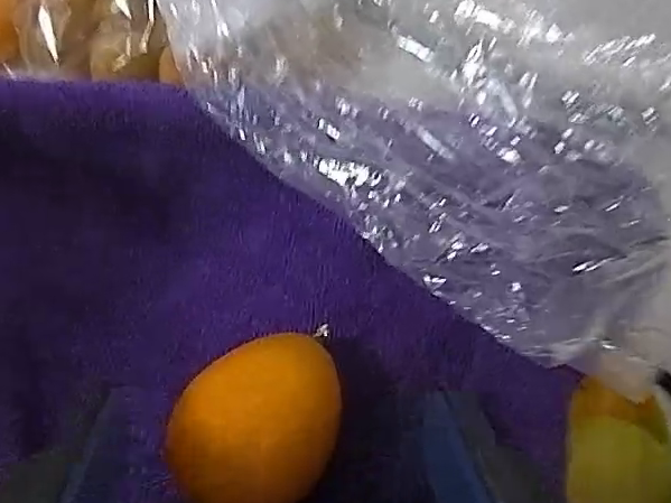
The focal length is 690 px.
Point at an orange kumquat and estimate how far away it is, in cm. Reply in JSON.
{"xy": [254, 426], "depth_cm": 12.3}
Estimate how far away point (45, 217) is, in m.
0.18
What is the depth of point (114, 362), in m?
0.16
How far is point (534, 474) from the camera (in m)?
0.09
